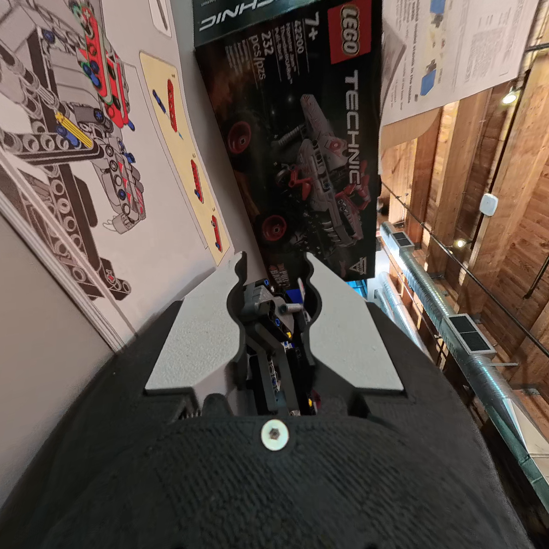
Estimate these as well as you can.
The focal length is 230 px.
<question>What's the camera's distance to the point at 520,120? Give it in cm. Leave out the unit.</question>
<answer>245.3</answer>
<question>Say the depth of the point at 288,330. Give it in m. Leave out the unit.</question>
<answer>0.159</answer>
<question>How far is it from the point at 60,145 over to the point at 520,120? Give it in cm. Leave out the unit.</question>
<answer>393.0</answer>
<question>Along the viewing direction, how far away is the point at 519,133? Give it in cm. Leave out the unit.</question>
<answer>250.0</answer>
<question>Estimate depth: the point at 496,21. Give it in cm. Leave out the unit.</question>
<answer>34.0</answer>
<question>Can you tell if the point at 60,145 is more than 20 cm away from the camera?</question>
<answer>No</answer>
